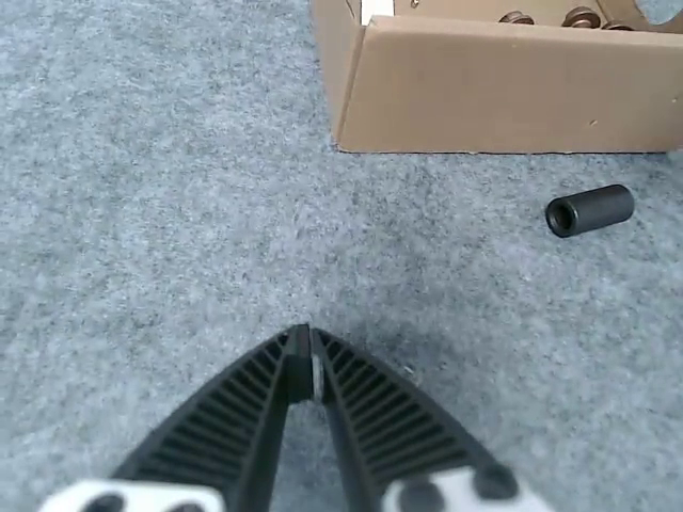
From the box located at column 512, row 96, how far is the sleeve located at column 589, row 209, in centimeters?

In the real scene, the box located at column 512, row 96 and the sleeve located at column 589, row 209 are separated by 6.1 cm, point to point.

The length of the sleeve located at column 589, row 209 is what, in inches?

Measured end to end, the sleeve located at column 589, row 209 is approximately 1.6 in.

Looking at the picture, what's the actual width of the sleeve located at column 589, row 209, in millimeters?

The span of the sleeve located at column 589, row 209 from edge to edge is 18 mm.

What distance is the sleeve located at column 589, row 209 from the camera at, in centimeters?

The distance between the lens and the sleeve located at column 589, row 209 is 21.5 cm.

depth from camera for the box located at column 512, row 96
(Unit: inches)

Relative to the camera, the box located at column 512, row 96 sits at a depth of 8.2 in.

